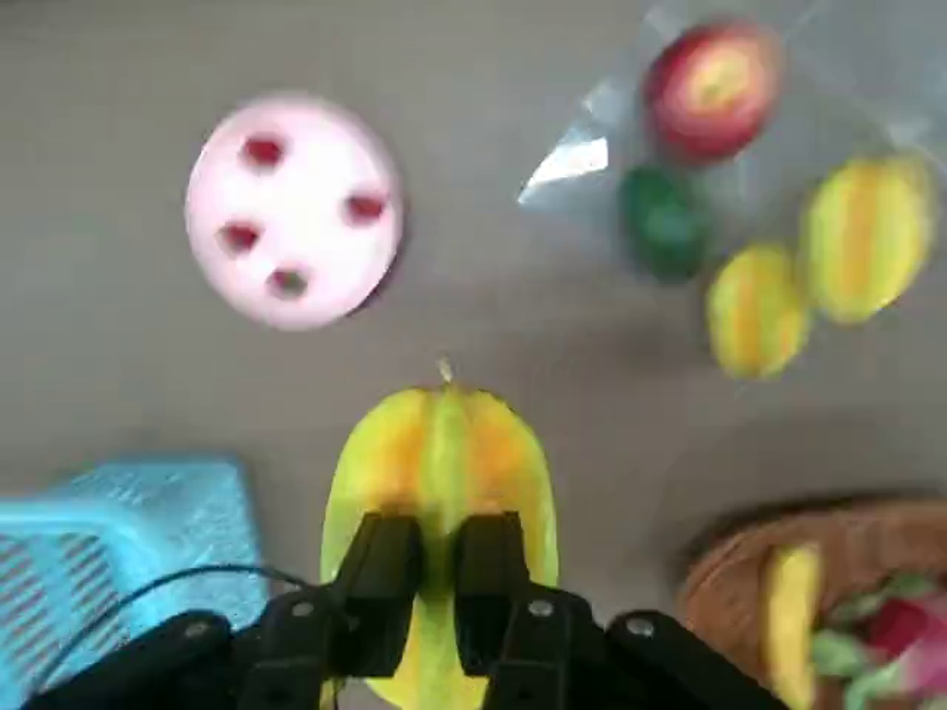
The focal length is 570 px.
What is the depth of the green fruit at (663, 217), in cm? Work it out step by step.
Real span ≈ 9.3 cm
Edges: (646, 166), (684, 278)
Span in pixels = √((684 - 646)² + (278 - 166)²) = 118 px
Depth = focal length · real span / span in pixels = 570 · 9.3 / 118 = 44.9 cm
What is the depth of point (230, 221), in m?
0.54
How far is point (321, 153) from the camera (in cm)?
51.8
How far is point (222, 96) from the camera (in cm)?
52.4
